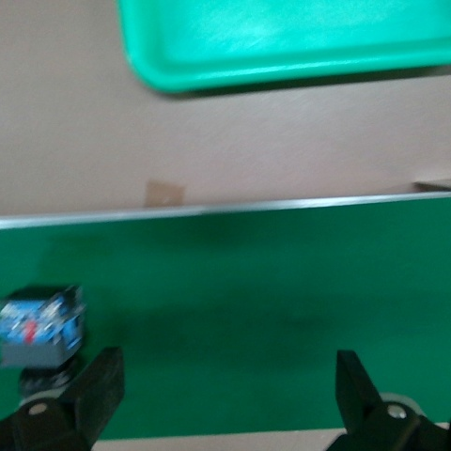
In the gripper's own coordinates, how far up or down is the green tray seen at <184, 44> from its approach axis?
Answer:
17.7 cm up.
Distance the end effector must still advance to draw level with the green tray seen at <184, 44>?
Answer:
About 11.2 cm.
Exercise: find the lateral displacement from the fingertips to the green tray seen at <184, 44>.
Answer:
3.9 cm to the left.
